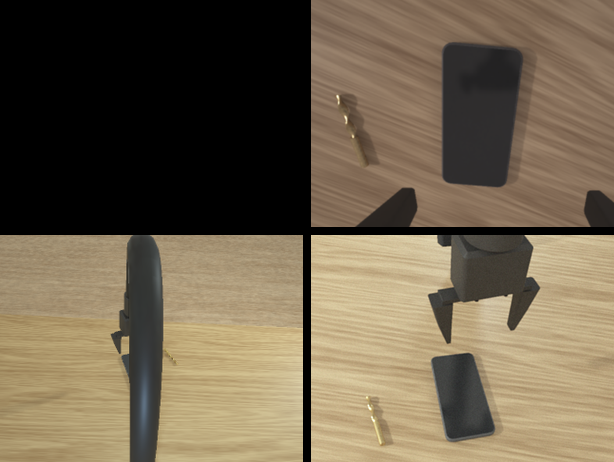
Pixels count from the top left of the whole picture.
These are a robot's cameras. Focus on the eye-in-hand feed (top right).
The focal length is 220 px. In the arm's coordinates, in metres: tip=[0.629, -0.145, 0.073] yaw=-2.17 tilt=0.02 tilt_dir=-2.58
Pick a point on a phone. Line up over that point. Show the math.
Phone: pixel (478, 112)
Spot straight below the gripper: (498, 116)
Gap right in the image ≈ -0.019 m
Gap up in the image ≈ 0.004 m
Image right, in the arm's axes = (cos(yaw), sin(yaw)) = (cos(-2.17), sin(-2.17)) = (-0.564, -0.826)
Image up, in the arm's axes = (-sin(yaw), cos(yaw)) = (0.826, -0.564)
Move = gap right × image right + gap up × image up = -0.019 × (-0.564, -0.826) + 0.004 × (0.826, -0.564) = (0.014, 0.013) m
Target = tip + move = (0.629, -0.145) + (0.014, 0.013) = (0.643, -0.132) m
Length of the move = √(0.014² + 0.013²) = 0.019 m
Already lined up (within 0.02 m)? 0.019 < 0.02, so yes
